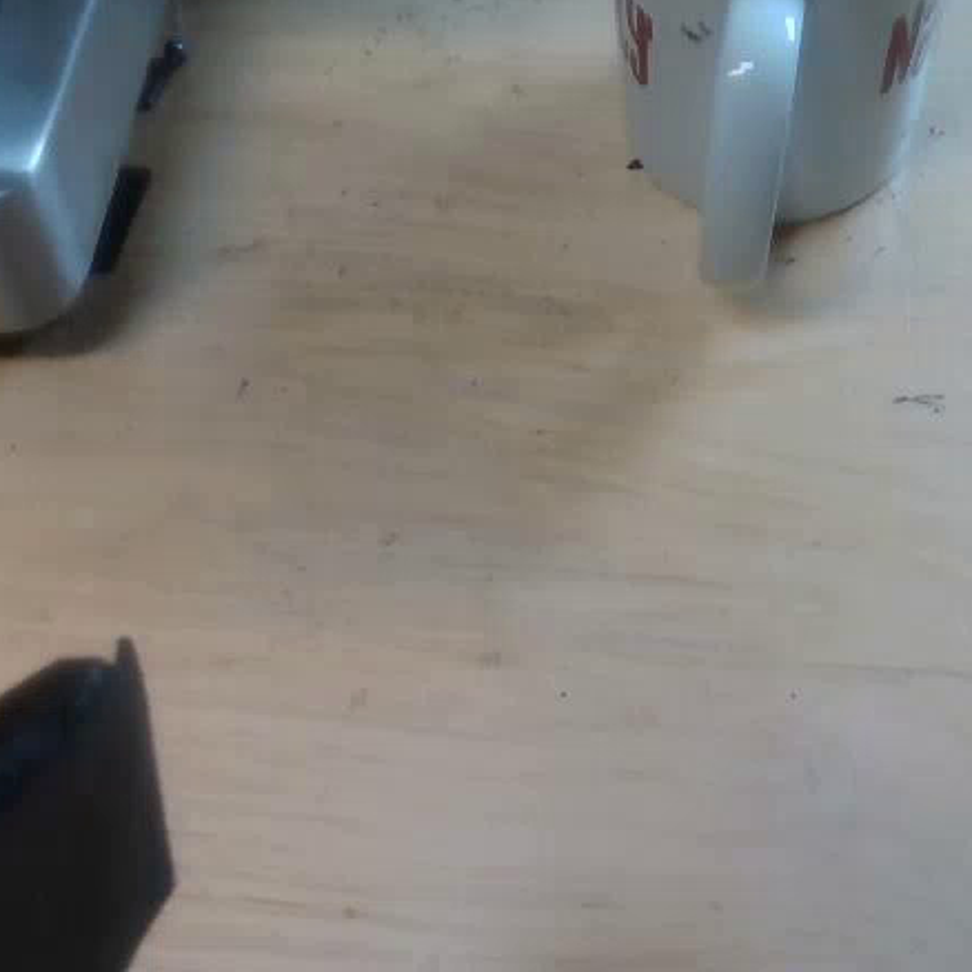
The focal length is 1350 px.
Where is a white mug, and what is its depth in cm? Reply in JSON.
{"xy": [806, 63], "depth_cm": 30.9}
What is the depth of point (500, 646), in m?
0.299
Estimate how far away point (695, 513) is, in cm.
31.6
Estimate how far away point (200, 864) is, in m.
0.276
